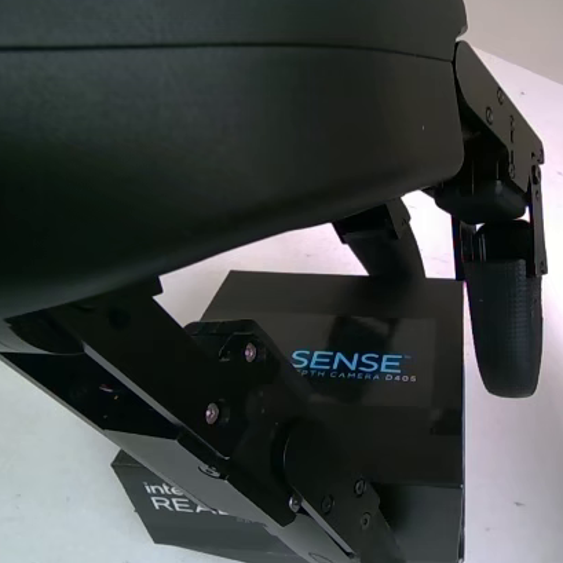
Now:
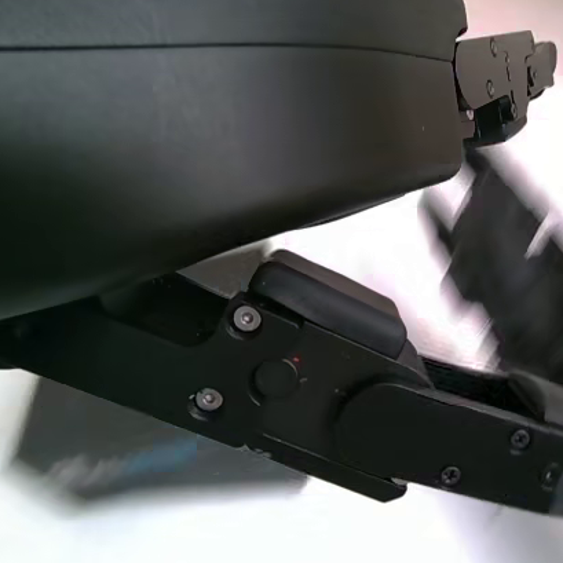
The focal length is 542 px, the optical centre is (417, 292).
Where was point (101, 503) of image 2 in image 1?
[179, 547]
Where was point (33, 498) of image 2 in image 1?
[110, 522]
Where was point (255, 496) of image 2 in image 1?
out of view
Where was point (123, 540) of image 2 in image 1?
out of view
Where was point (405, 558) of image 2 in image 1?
out of view
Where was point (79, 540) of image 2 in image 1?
out of view
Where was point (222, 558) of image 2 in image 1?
out of view
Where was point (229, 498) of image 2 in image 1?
out of view
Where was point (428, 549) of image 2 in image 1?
out of view
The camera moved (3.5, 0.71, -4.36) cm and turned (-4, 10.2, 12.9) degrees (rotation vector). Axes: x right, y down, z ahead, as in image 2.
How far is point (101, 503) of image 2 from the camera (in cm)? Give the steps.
Same point in image 1: (179, 547)
Lens distortion: small
With the camera's turn undone = (179, 547) rotated by (4, -10.2, -12.9) degrees = (130, 582)
Shift in y = 582 - 503 = 79 px
Pixels from centre = 582 - 292 = 290 px
Depth = (focal length * move down - pixels from centre * move ahead) / shift = (542 * 0.71 - 290 * (-4.36)) / 79 = (384.82 - (-1264.4)) / 79 = 1649.22 / 79 = 20.9 cm
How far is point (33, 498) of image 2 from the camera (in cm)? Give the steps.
Same point in image 1: (110, 522)
Lens distortion: small
With the camera's turn undone = (110, 522) rotated by (4, -10.2, -12.9) degrees = (45, 581)
Shift in y = 581 - 498 = 83 px
Pixels from centre = 581 - 292 = 289 px
Depth = (focal length * move down - pixels from centre * move ahead) / shift = (542 * 0.71 - 289 * (-4.36)) / 83 = (384.82 - (-1260.04)) / 83 = 1644.86 / 83 = 19.8 cm
